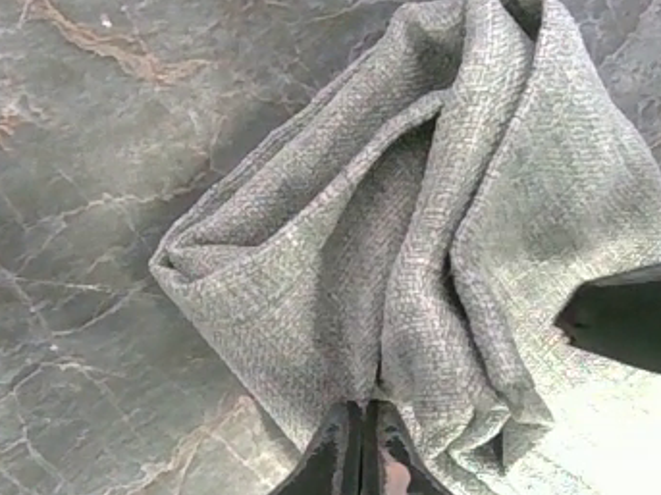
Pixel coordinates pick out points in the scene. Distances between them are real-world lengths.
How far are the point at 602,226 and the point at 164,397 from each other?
9.0 cm

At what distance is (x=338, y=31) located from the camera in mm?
160

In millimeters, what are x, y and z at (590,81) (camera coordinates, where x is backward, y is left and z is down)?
(-151, -47, -30)

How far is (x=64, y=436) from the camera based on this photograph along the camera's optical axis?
0.15 m

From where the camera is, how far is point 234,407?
0.16 m

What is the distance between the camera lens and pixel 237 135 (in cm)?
15.6

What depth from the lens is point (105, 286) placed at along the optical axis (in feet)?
0.49

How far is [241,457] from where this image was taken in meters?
0.17

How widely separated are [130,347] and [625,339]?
0.289ft

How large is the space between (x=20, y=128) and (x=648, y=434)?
15.3 cm

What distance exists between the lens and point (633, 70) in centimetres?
18.9

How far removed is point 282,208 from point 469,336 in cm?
4.0

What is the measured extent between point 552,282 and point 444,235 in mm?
27

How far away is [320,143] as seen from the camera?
15.4cm

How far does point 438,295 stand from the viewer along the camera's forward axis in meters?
0.14

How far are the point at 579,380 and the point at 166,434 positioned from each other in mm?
87

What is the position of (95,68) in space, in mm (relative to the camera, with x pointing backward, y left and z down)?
(-144, 39, -30)

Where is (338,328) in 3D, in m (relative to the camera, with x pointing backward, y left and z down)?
(-0.149, -0.002, 0.015)
